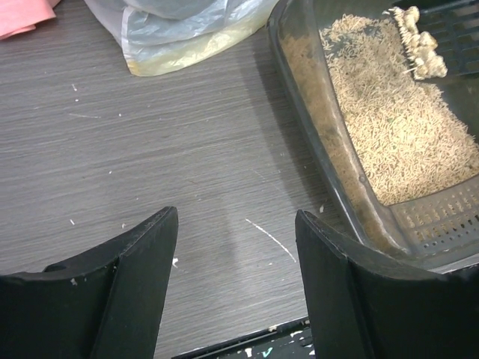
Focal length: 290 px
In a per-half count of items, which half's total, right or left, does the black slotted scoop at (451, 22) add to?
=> right
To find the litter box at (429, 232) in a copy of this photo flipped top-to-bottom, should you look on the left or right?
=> right
